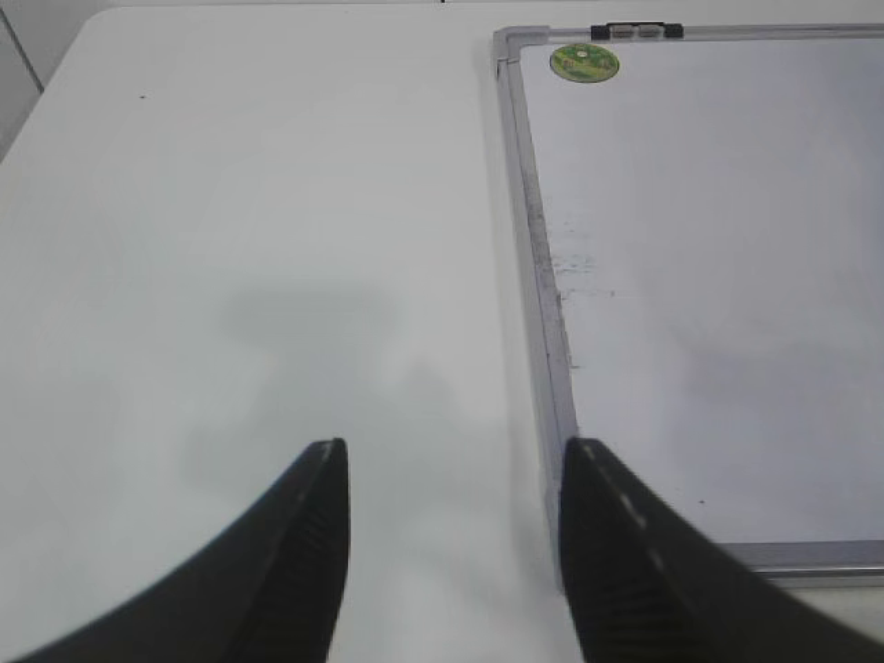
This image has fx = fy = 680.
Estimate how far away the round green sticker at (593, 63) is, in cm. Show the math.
True size ≈ 5.4 cm
Edges: (550, 63), (619, 63)
Size in the image = 619 − 550 = 69 px
Distance from the camera = focal length × true size / size in the image = 680 × 5.4 / 69 = 53.2 cm
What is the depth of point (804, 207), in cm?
43.8
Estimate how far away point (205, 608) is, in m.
0.070
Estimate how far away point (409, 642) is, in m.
0.285
